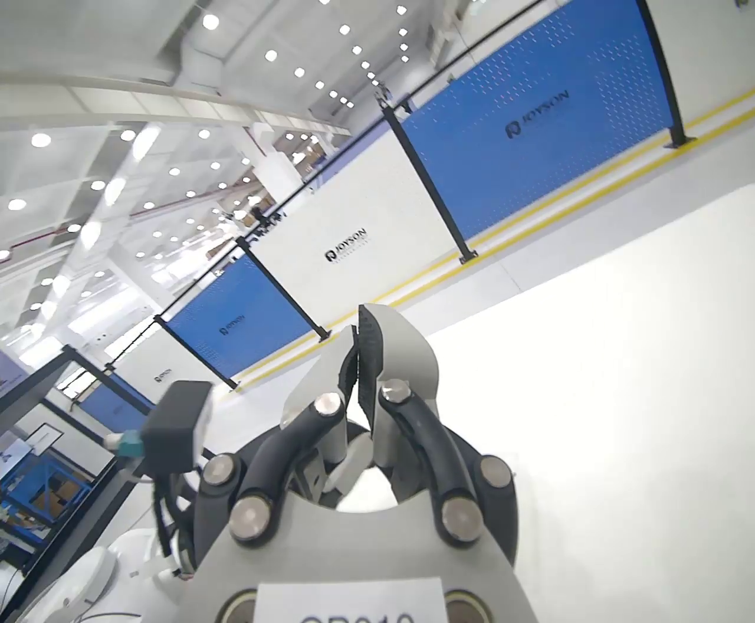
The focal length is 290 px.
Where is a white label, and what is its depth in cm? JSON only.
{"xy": [391, 600], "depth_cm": 4.8}
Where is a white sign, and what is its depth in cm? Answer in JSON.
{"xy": [370, 230], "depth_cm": 193.8}
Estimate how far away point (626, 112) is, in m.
1.583
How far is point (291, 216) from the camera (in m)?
1.933
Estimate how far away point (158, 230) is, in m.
4.888
